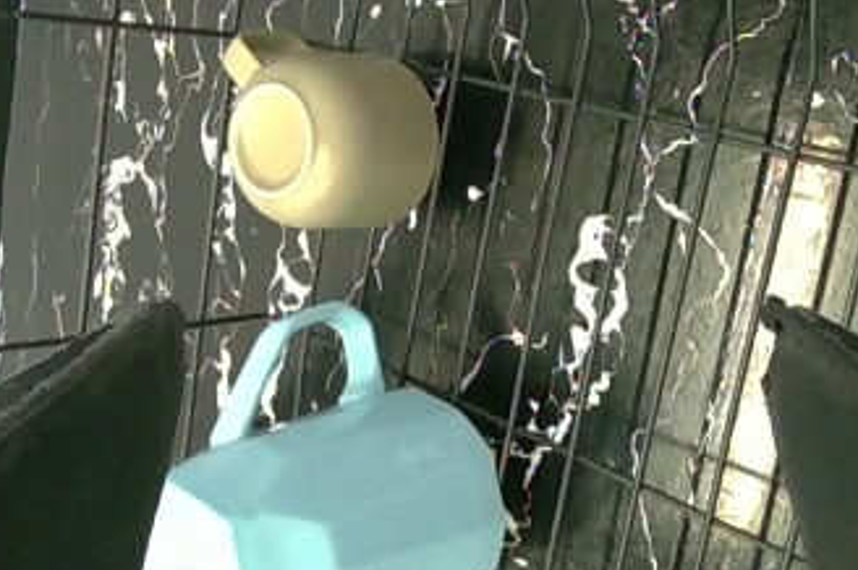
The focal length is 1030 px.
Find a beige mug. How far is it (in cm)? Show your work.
Pixel: (330, 126)
Edges: (231, 129), (438, 129)
Apparent size = 438 - 231 = 207 px
Actual size ≈ 7.3 cm
Distance = focal length × actual size / apparent size = 1030 × 7.3 / 207 = 36.3 cm
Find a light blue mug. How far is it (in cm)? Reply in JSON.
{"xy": [320, 537], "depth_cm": 30.1}
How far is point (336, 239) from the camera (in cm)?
44.4
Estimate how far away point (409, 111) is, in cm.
36.6
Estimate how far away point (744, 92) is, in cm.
32.7
